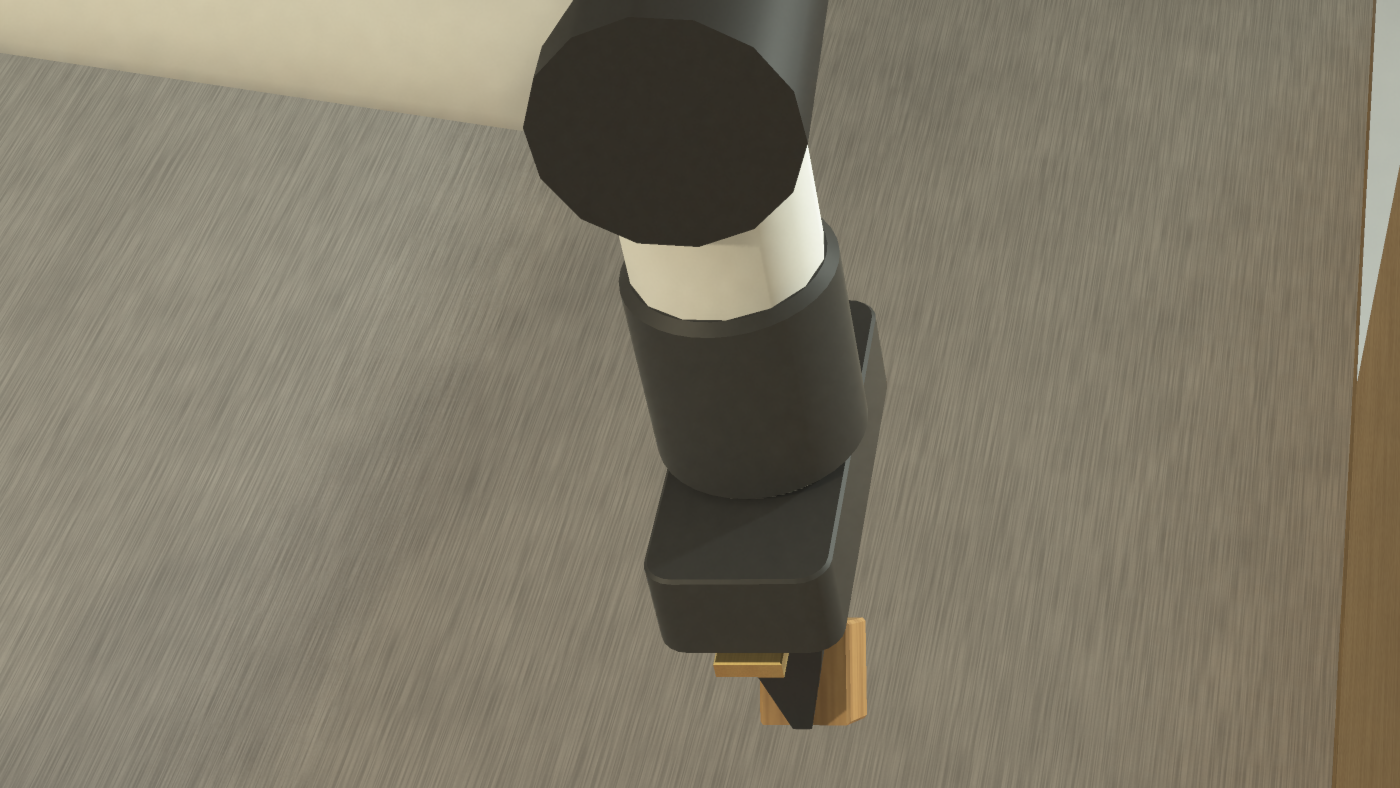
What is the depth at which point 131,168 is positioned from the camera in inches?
57.51

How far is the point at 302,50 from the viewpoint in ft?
2.362

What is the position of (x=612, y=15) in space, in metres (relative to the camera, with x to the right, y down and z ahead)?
(-0.021, -0.092, 0.693)

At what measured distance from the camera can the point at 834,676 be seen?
873 millimetres

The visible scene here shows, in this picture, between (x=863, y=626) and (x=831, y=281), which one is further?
(x=863, y=626)

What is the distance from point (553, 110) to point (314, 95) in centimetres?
7.0

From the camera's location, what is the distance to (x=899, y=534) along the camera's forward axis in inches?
49.48

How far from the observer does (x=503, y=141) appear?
1476 mm

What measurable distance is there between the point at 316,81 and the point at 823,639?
0.210 meters

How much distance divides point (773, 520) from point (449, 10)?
0.177 metres

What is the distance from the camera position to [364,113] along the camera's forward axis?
149.5cm

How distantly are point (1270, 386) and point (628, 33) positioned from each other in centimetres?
70.3

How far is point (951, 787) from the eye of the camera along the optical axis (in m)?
1.148

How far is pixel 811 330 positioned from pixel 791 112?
0.289 feet

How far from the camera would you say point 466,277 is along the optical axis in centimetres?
139.3

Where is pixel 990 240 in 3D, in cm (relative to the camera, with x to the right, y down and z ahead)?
(14.5, -7.6, 141.2)

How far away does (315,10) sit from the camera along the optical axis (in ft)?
2.344

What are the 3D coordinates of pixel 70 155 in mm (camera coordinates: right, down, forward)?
(-326, -123, 1469)

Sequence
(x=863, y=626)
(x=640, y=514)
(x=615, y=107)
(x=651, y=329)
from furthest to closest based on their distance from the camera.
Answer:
(x=640, y=514) → (x=863, y=626) → (x=651, y=329) → (x=615, y=107)

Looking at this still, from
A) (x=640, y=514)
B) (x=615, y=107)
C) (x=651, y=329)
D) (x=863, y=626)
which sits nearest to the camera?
(x=615, y=107)

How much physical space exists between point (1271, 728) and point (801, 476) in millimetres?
441

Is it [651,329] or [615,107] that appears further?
[651,329]
